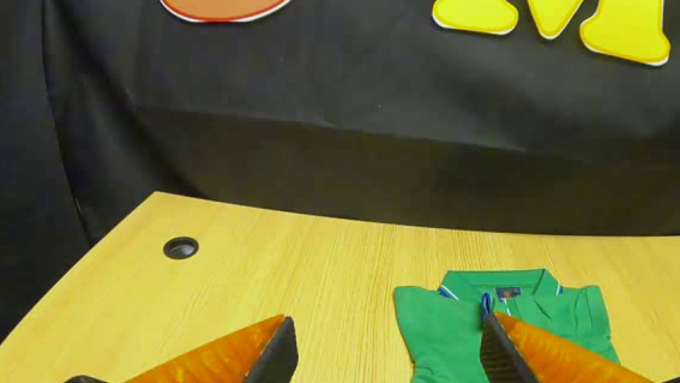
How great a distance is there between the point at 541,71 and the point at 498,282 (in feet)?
1.044

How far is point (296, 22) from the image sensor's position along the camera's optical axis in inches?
17.94

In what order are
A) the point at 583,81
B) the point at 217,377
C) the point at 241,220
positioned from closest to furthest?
the point at 217,377 < the point at 583,81 < the point at 241,220

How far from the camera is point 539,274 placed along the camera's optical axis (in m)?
0.465

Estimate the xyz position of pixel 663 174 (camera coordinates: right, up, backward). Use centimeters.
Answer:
(51.1, 2.0, -45.0)

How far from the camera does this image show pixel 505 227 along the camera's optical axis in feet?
1.835

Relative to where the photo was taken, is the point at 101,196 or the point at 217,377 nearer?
the point at 217,377

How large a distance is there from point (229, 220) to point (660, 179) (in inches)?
27.50

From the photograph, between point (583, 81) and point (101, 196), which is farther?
point (101, 196)

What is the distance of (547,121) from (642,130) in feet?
0.541

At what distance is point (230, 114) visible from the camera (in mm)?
532

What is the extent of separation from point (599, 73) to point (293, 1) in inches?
16.68

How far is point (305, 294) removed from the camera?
1.505 feet

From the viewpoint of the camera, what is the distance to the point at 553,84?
419 millimetres

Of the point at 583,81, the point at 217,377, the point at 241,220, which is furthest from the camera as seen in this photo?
the point at 241,220

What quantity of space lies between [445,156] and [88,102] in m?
0.634

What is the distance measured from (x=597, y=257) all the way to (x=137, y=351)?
2.126 feet

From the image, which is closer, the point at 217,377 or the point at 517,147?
the point at 217,377

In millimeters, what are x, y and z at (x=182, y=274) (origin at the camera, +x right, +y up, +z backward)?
(-215, -128, -478)

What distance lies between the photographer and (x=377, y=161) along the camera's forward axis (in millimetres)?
527

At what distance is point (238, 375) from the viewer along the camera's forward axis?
0.104 metres

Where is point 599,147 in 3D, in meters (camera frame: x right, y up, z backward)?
(0.368, 0.067, -0.454)

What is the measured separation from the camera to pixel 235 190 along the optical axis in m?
0.606
